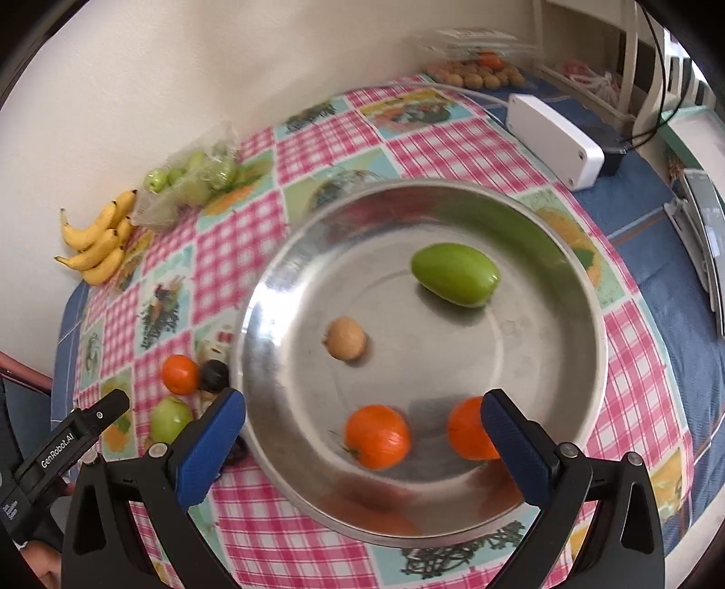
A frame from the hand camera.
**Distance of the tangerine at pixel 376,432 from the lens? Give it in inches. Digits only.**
5.2

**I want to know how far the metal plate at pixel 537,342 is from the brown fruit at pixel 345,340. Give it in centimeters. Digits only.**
12.3

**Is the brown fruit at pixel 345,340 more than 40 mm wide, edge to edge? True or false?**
False.

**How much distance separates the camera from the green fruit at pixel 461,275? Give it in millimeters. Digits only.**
152

